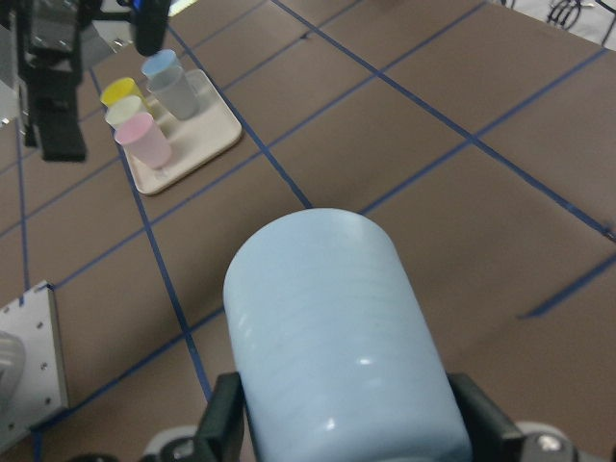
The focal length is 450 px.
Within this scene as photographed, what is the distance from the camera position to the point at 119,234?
77.5 centimetres

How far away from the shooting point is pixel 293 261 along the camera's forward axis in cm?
14.9

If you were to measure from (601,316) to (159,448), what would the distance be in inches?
18.42

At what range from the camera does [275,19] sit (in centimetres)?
100.6

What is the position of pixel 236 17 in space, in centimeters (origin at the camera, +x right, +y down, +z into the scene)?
(-17.8, -51.5, 108.0)

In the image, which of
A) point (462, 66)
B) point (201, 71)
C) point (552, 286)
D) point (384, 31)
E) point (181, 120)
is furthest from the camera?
point (201, 71)

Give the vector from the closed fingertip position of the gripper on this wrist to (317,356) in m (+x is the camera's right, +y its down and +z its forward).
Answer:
(-0.010, -0.022, -0.034)

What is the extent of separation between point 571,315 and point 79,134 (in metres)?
0.47

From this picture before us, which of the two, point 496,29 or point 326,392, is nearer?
point 326,392

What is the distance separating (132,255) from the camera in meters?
0.73

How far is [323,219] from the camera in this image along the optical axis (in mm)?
159

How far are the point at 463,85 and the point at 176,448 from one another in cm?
69.8

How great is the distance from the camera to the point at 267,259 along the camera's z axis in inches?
6.07

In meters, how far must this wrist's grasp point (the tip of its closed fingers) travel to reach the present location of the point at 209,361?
0.45

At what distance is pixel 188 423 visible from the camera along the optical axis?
0.54m

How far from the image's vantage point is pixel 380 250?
0.519 feet

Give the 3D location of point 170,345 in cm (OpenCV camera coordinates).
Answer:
(-18.9, 15.5, 60.8)

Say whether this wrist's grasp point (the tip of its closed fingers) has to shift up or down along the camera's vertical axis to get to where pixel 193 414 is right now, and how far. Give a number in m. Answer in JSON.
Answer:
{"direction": "down", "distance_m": 0.163}

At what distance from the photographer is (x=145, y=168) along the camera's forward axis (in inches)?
33.41

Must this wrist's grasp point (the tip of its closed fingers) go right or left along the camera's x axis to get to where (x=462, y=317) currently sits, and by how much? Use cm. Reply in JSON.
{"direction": "right", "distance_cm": 15.5}

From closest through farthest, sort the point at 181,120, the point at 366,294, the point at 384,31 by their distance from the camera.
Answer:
the point at 366,294, the point at 384,31, the point at 181,120

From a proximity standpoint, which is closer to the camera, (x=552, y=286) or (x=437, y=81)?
(x=552, y=286)

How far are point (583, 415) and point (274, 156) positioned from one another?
54.6cm

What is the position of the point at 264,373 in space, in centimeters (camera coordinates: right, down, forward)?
(-1.4, 4.3, 13.4)

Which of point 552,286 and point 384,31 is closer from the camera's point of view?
point 552,286

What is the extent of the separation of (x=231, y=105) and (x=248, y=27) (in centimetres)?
27.1

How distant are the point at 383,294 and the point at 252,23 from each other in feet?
3.38
